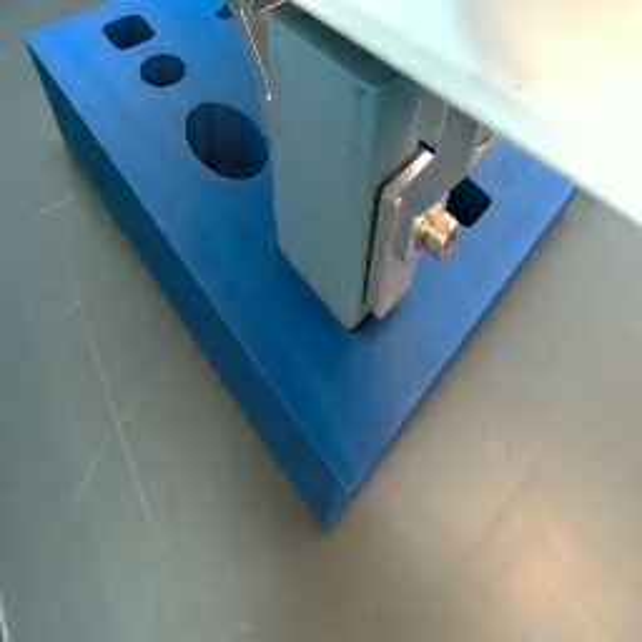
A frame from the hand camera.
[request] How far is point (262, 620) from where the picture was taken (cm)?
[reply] around 14.2 cm
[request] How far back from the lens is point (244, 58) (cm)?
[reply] around 20.4 cm
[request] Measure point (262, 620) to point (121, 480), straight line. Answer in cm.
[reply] around 7.0 cm
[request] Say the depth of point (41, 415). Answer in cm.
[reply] around 16.5 cm
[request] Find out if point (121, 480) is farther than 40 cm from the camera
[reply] nope
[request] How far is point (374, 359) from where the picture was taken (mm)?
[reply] around 137 mm
